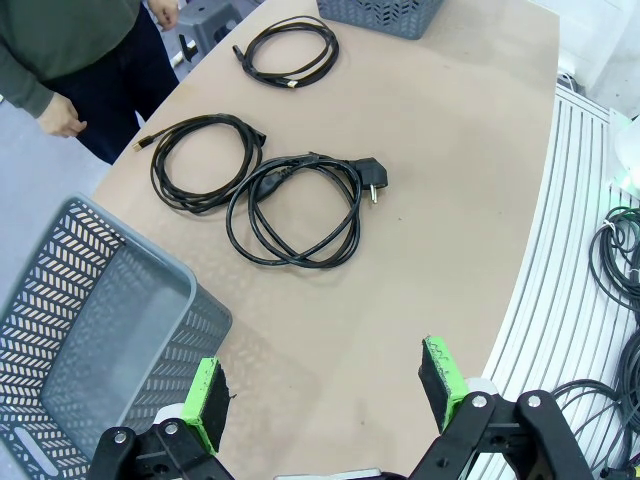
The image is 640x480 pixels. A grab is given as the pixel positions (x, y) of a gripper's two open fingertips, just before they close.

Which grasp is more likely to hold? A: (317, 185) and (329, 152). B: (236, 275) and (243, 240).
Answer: A

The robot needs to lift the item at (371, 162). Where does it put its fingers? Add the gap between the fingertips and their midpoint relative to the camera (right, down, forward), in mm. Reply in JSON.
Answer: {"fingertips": [[245, 231], [277, 221]], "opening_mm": 42, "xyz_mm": [-71, -22, 437]}

